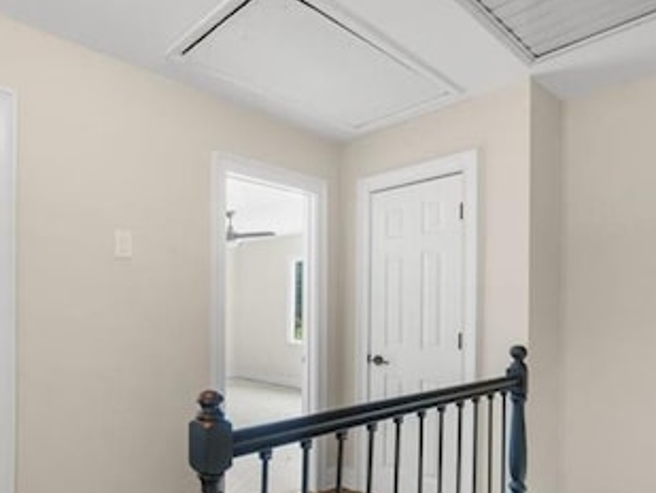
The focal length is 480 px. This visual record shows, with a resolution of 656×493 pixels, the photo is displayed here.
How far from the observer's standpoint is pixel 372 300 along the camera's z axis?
3278 mm

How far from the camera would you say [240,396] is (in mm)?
6748

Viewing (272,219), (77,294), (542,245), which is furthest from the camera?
(272,219)

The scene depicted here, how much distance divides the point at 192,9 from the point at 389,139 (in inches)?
65.1

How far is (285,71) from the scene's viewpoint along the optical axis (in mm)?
2559

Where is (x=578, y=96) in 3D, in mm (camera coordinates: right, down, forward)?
(1342, -790, 3143)

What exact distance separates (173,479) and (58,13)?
2199mm

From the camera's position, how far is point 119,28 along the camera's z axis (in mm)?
2094

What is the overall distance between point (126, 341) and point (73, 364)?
28 centimetres

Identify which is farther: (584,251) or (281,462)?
(281,462)

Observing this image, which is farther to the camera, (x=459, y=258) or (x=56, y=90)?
(x=459, y=258)

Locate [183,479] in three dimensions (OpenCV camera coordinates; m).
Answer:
(-0.78, 1.24, 2.29)

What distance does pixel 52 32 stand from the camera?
207 cm

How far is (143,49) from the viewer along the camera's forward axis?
7.42 ft

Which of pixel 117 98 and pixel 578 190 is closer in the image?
pixel 117 98

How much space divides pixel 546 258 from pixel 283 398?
4861 millimetres

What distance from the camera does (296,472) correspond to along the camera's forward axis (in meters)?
3.51

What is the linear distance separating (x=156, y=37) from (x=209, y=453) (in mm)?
1867

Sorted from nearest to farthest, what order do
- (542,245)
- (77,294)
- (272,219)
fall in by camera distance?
(77,294) → (542,245) → (272,219)

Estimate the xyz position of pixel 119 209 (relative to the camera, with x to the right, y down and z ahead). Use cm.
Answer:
(-103, -17, 222)

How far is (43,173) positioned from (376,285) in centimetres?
210

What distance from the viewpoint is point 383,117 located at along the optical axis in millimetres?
3214

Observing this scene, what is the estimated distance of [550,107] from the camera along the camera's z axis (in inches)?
120
